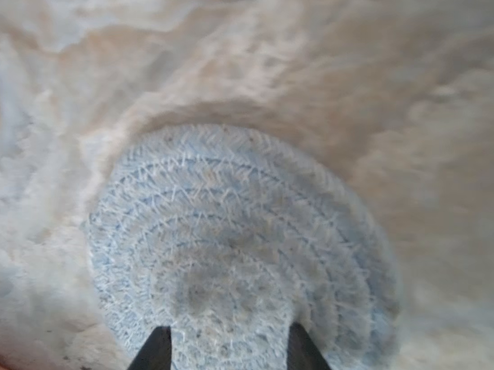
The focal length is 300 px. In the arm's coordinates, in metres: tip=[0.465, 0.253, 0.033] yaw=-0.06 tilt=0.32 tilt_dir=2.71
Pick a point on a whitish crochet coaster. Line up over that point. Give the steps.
Whitish crochet coaster: at (236, 243)
Spot straight below the gripper: (226, 322)
Gap right in the image ≈ 0.003 m
Gap up in the image ≈ 0.029 m
Image right, in the arm's axes = (cos(yaw), sin(yaw)) = (cos(-0.06), sin(-0.06)) = (0.998, -0.060)
Image up, in the arm's axes = (-sin(yaw), cos(yaw)) = (0.060, 0.998)
Move = gap right × image right + gap up × image up = 0.003 × (0.998, -0.060) + 0.029 × (0.060, 0.998) = (0.005, 0.029) m
Target = tip + move = (0.465, 0.253) + (0.005, 0.029) = (0.470, 0.282) m
Length of the move = √(0.005² + 0.029²) = 0.029 m
Already lined up (within 0.02 m)? 0.029 ≥ 0.02, so no
